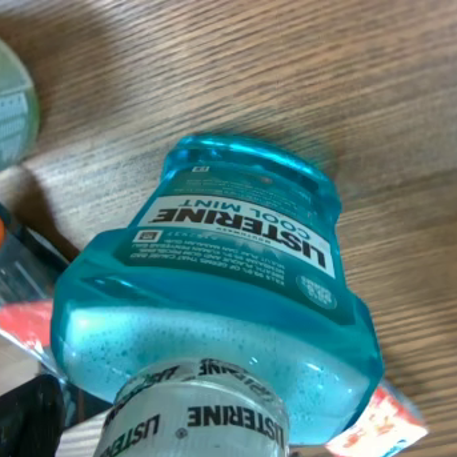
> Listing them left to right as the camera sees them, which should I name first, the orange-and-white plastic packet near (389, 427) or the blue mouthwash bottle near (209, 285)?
the blue mouthwash bottle
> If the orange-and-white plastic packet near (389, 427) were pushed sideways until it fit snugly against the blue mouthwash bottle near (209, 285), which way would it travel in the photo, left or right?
left
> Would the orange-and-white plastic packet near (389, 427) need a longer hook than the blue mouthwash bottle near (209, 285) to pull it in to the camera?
yes
